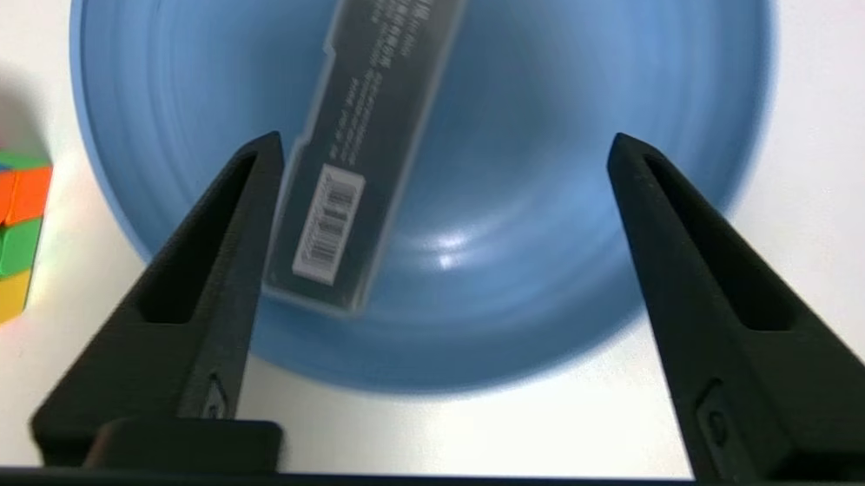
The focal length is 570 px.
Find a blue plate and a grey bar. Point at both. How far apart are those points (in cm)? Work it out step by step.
Blue plate: at (615, 35), depth ≈ 18.5 cm
Grey bar: at (378, 101), depth ≈ 17.0 cm
Gap in the image plane ≈ 8.1 cm
Depth gap = 18.5 − 17.0 = 1.5 cm
Distance = √(gap in the image plane² + depth gap²) = √(8.1² + 1.5²) = 8.2 cm
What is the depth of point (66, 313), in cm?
19.9
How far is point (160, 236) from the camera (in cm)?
17.1
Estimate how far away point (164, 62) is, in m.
0.181
